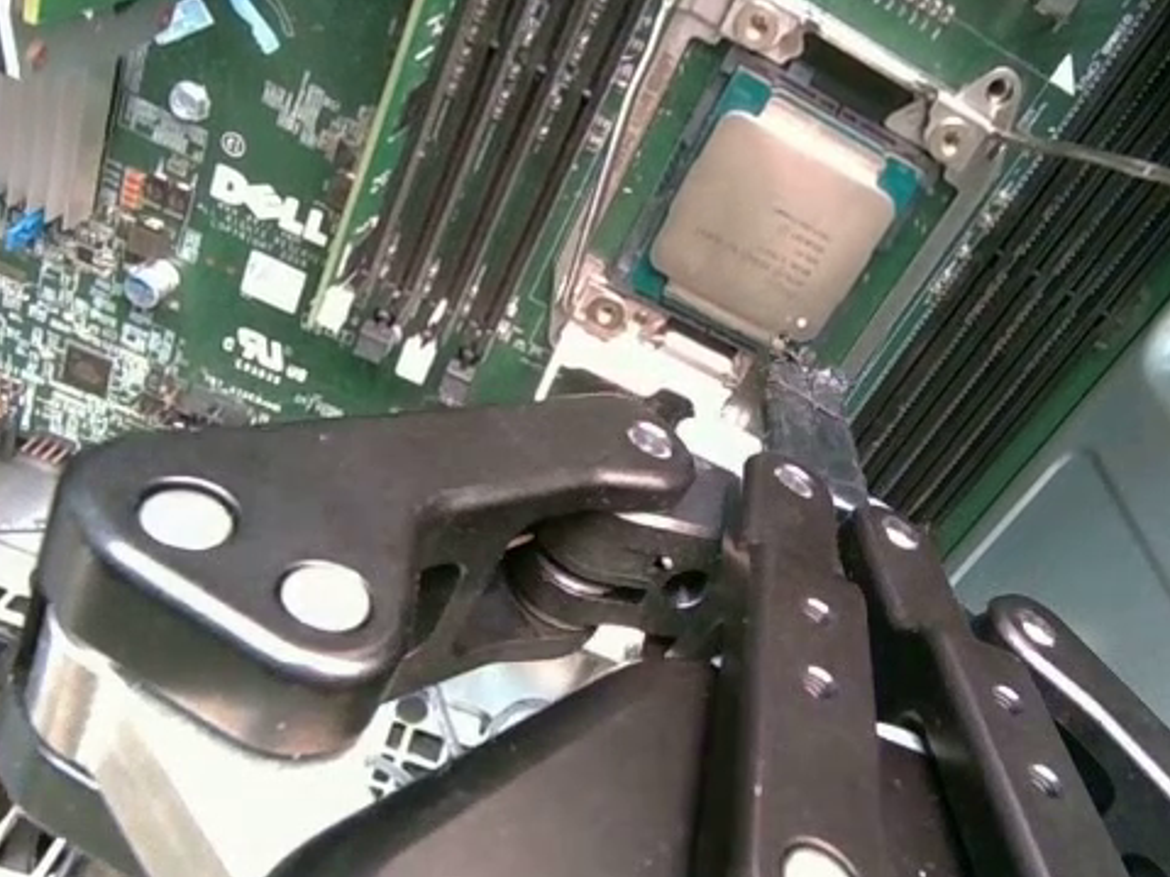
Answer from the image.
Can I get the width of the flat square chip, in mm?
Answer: 43
